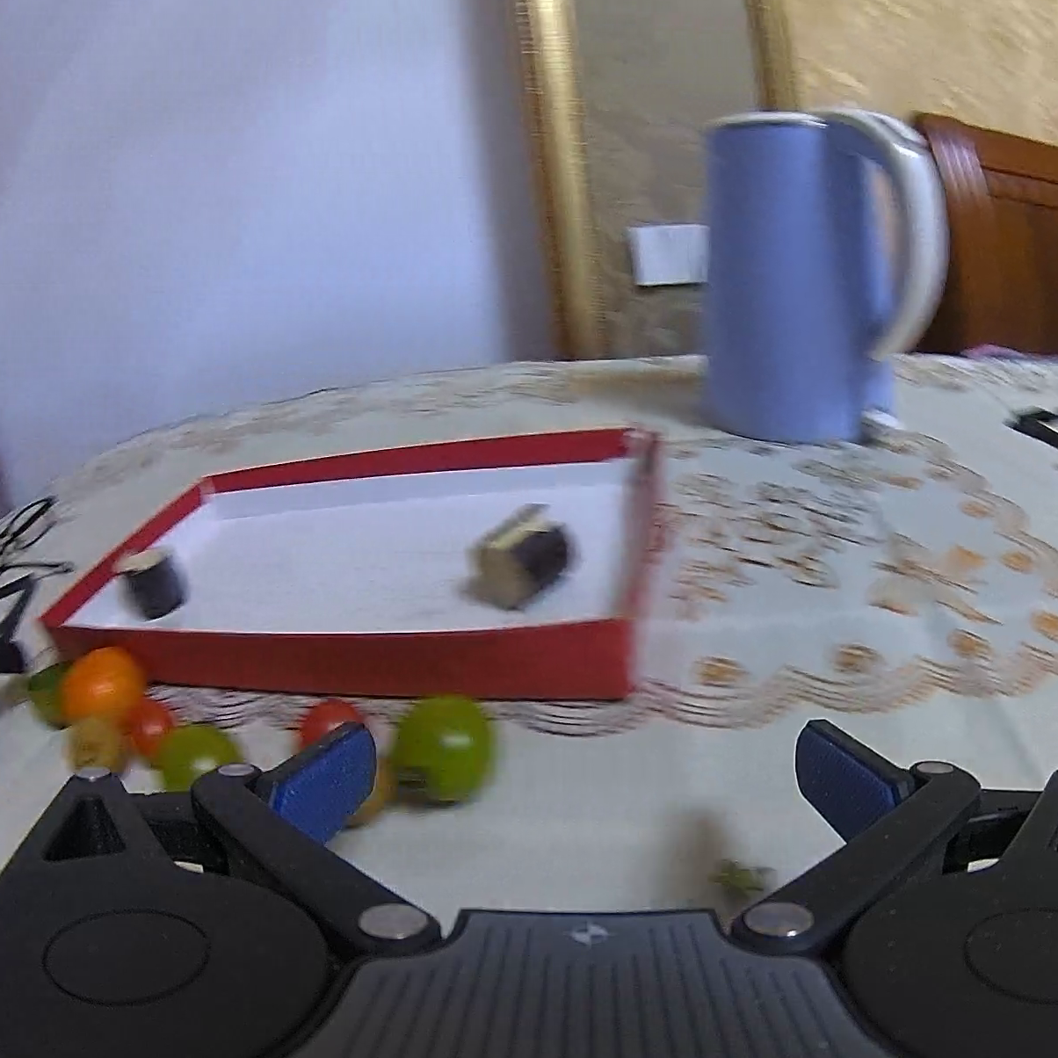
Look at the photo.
If a hook dragged the blue kettle horizontally until it reached the nearer side edge of the picture, would it move left or right? Answer: right
Spin the picture a full turn in its own plane. Which side of the blue kettle is the dark chunk on then, right or left? Answer: left
Which way, left or right, would the dark chunk travel in the picture if someone kicked it straight away from the dark cylinder at (154, 585)? Answer: right
Would a line sliding down from the top of the photo reach the blue kettle before the dark chunk? Answer: yes
Turning the image 90 degrees clockwise, in which half would the dark cylinder at (154, 585) land, bottom or top? Answer: top
With a gradient filter shading the upper part of the frame, which of the blue kettle or the dark cylinder at (154, 585) receives heavier shading? Answer: the blue kettle
